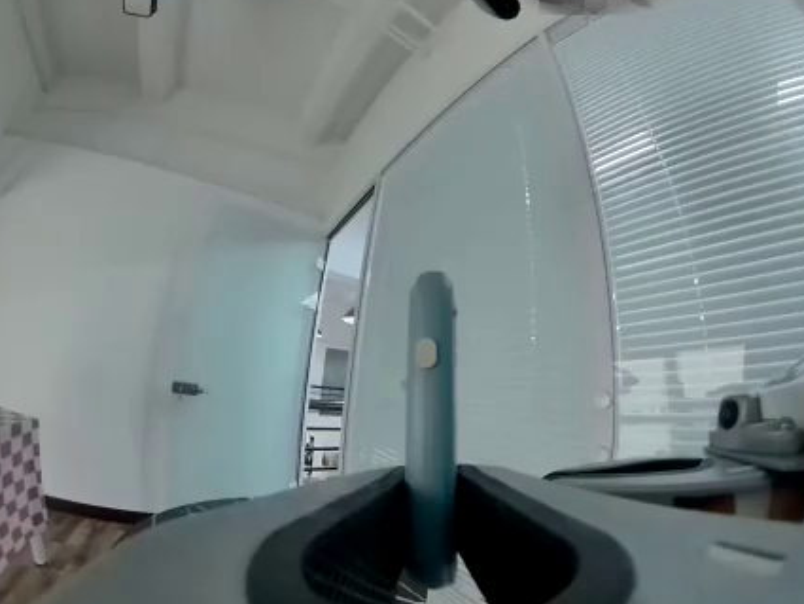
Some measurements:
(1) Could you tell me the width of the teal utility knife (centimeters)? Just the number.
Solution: 1.7
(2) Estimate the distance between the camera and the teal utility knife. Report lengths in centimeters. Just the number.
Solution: 9.4
